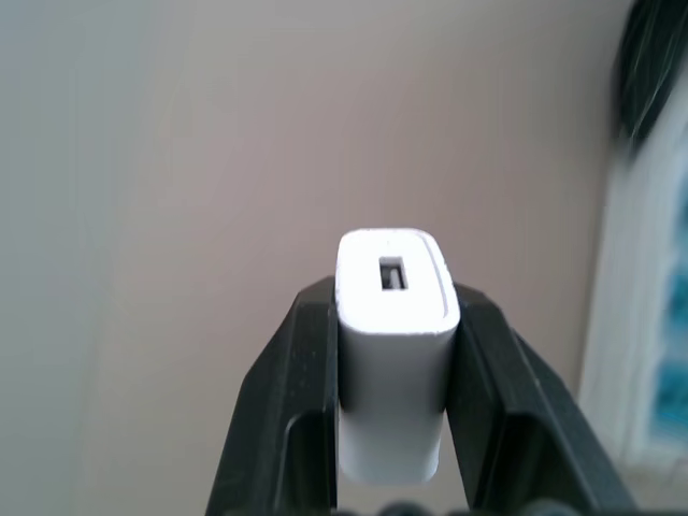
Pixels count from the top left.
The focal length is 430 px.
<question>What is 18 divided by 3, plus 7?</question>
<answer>18 divided by 3 is 6, and adding 7 makes 13.</answer>
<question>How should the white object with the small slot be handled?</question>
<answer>Grip it gently by its smooth sides and keep it dry, without poking anything into the slot.</answer>
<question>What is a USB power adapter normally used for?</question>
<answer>Charging phones and other devices</answer>
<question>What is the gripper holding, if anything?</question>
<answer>A white USB charger</answer>
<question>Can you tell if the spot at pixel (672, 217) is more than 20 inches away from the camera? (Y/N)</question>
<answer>N</answer>
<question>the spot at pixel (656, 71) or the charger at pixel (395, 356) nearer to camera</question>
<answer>Looks like the charger at pixel (395, 356).</answer>
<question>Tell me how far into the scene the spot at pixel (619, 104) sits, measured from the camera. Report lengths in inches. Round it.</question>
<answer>About 9 inches from the camera.</answer>
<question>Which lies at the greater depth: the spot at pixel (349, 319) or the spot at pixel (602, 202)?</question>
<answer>The spot at pixel (602, 202) sits farther back.</answer>
